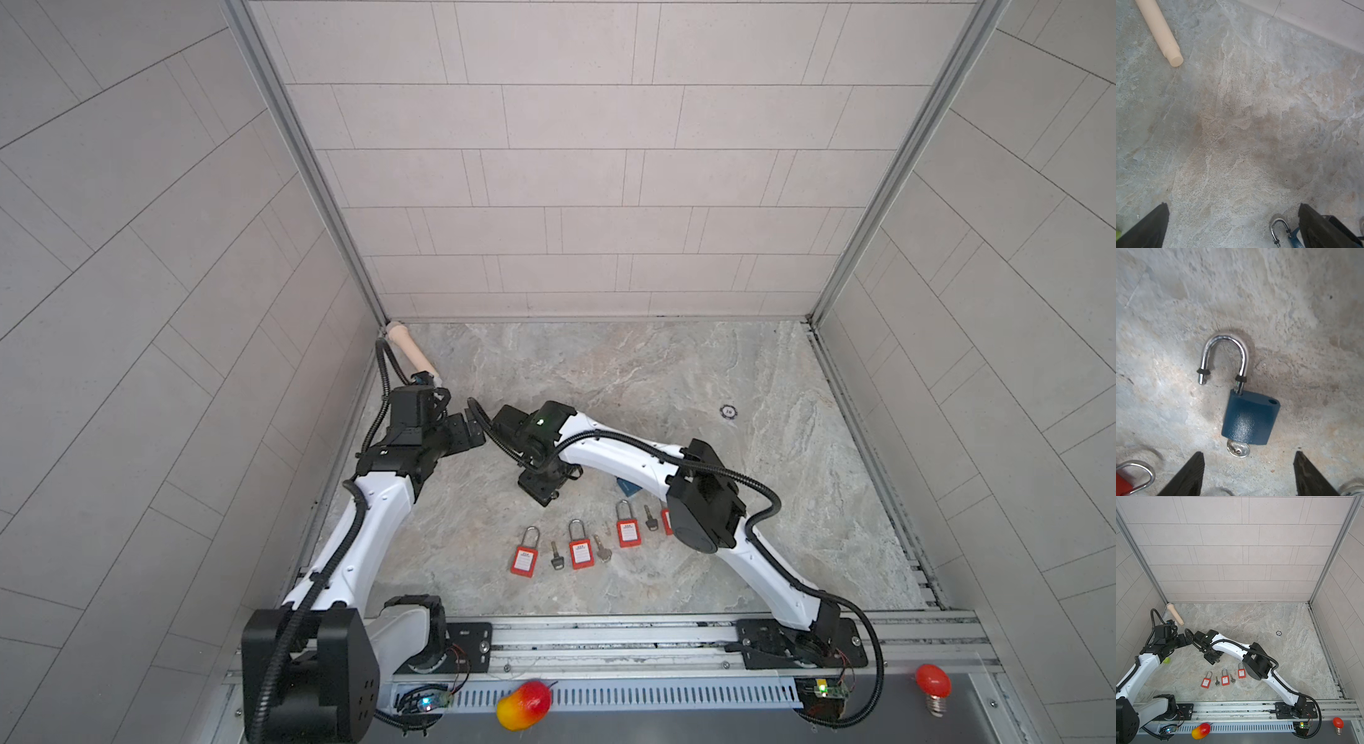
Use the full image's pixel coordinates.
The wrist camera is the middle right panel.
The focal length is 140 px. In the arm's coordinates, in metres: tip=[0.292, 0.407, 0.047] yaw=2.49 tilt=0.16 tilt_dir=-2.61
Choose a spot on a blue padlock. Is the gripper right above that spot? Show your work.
Blue padlock: at (1248, 419)
Going straight down, the gripper lands at: (1241, 433)
Gap right in the picture ≈ 0.005 m
Gap up in the picture ≈ 0.023 m
Picture right, in the arm's axes = (cos(yaw), sin(yaw)) = (cos(2.49), sin(2.49)) = (-0.795, 0.606)
Picture up, in the arm's axes = (-sin(yaw), cos(yaw)) = (-0.606, -0.795)
Move = gap right × picture right + gap up × picture up = 0.005 × (-0.795, 0.606) + 0.023 × (-0.606, -0.795) = (-0.018, -0.015) m
Target = tip + move = (0.292, 0.407) + (-0.018, -0.015) = (0.274, 0.392) m
Length of the move = √((-0.018)² + (-0.015)²) = 0.023 m
Lined up (within 0.02 m)? 0.023 ≥ 0.02, so no
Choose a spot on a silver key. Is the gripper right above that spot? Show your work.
Silver key: at (1238, 450)
Going straight down, the gripper lands at: (1241, 433)
Gap right in the picture ≈ -0.002 m
Gap up in the picture ≈ -0.017 m
Picture right, in the arm's axes = (cos(yaw), sin(yaw)) = (cos(2.49), sin(2.49)) = (-0.795, 0.606)
Picture up, in the arm's axes = (-sin(yaw), cos(yaw)) = (-0.606, -0.795)
Move = gap right × picture right + gap up × picture up = -0.002 × (-0.795, 0.606) + (-0.017) × (-0.606, -0.795) = (0.012, 0.012) m
Target = tip + move = (0.292, 0.407) + (0.012, 0.012) = (0.304, 0.419) m
Length of the move = √(0.012² + 0.012²) = 0.017 m
Lined up (within 0.02 m)? 0.017 < 0.02, so yes
